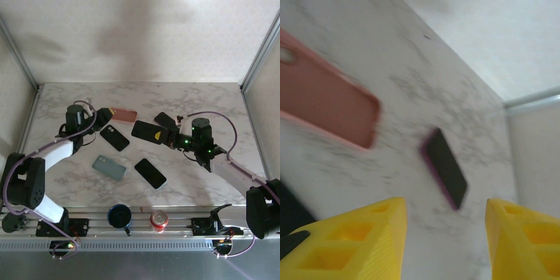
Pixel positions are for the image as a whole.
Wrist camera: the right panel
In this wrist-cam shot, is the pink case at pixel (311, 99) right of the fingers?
no
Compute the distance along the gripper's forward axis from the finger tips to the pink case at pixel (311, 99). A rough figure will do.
Something like 15 cm.
